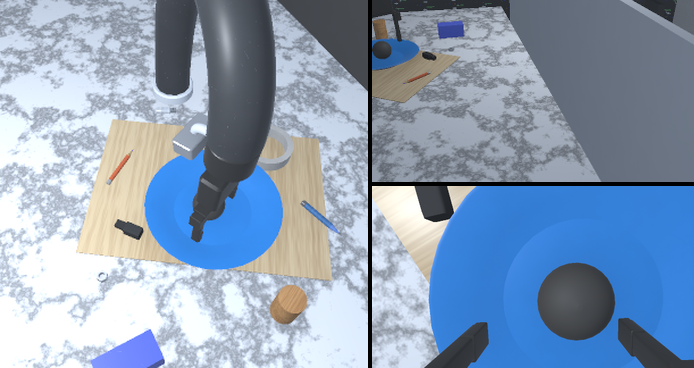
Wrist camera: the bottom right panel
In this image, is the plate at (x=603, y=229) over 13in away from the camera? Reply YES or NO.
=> NO
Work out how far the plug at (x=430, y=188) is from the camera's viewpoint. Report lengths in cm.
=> 18.4
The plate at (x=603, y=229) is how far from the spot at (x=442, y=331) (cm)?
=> 15.4
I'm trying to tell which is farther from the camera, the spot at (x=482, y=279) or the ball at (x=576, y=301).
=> spot at (x=482, y=279)
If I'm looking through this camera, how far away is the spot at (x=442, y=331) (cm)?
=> 18.4
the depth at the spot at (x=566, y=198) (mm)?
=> 183
